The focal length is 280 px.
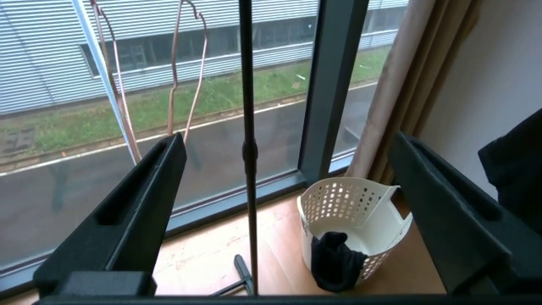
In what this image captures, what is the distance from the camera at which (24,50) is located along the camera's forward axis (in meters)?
0.76

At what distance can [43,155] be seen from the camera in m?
0.98

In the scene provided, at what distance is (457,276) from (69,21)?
999 mm

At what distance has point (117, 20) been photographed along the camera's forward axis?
80.5cm

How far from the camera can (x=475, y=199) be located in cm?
13.5

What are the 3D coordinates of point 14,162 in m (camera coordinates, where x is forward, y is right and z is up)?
(0.956, -0.891, -0.033)

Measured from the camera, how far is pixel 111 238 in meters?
0.12

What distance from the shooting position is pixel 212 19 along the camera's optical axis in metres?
0.92

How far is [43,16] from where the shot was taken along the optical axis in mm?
732

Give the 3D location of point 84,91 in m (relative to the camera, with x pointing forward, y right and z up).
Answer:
(0.915, -0.618, 0.208)

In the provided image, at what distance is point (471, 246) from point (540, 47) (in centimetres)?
118.8

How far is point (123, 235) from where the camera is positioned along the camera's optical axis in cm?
12.2

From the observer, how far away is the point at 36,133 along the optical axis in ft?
3.06

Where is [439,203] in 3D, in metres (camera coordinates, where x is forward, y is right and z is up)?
(0.145, 0.091, -0.027)

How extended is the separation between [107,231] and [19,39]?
93.2 cm

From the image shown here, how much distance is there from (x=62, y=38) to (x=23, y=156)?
47.1 cm
